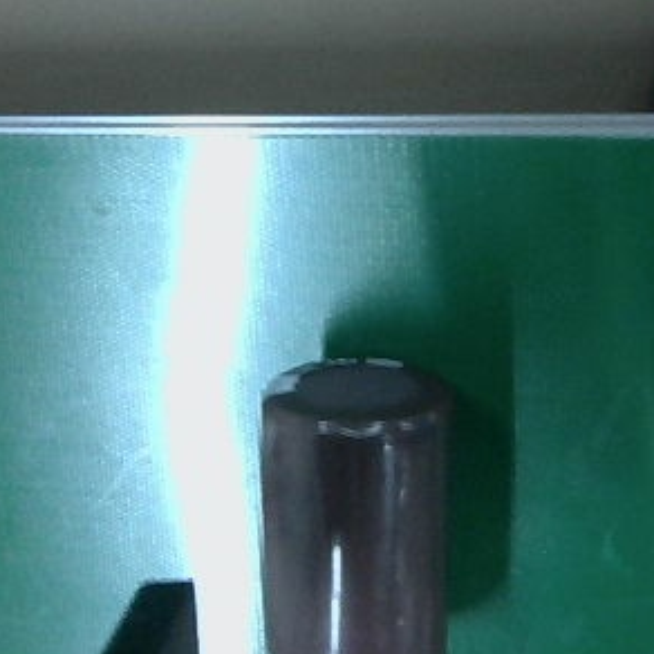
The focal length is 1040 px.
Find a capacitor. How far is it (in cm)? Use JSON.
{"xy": [354, 431], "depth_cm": 15.7}
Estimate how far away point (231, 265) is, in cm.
18.2
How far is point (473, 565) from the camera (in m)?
0.185
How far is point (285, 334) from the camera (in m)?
0.183
